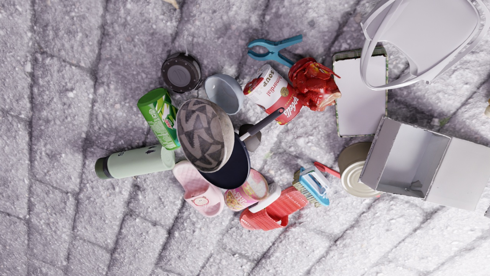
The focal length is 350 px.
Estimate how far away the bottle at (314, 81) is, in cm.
74.6
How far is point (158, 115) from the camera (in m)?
0.850
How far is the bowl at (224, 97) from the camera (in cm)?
82.9
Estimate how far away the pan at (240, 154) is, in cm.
87.5
